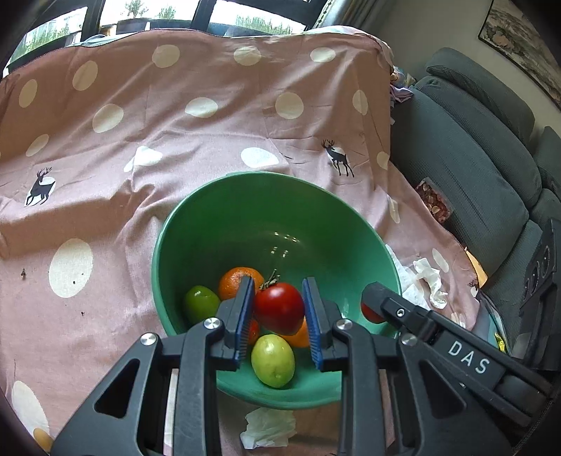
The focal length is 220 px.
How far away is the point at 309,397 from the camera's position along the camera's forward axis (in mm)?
101

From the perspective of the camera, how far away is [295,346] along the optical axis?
0.166m

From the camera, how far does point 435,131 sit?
505 millimetres

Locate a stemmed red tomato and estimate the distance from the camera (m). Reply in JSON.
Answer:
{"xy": [279, 308], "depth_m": 0.104}

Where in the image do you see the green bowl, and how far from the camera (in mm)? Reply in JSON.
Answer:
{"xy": [252, 210], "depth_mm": 220}

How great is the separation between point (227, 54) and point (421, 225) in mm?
640

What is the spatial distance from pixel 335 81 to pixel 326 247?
1.401ft

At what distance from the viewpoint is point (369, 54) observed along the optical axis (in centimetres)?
40.2

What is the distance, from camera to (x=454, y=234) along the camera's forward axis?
449 millimetres

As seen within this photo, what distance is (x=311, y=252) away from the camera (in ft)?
0.803

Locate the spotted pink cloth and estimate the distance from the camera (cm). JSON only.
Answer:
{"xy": [123, 158], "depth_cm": 25.3}

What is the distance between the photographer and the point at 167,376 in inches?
2.39

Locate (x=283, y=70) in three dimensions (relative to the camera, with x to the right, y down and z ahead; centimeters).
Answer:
(0.5, -38.6, 42.0)

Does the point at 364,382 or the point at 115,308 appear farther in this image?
the point at 115,308

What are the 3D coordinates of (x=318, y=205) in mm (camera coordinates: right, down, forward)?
(39, -26, 226)

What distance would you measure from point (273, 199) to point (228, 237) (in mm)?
61

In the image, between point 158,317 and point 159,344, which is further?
point 158,317

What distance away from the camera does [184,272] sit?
0.165 m

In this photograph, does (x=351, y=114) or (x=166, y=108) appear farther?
(x=351, y=114)

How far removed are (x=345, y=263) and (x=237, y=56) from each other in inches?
19.87
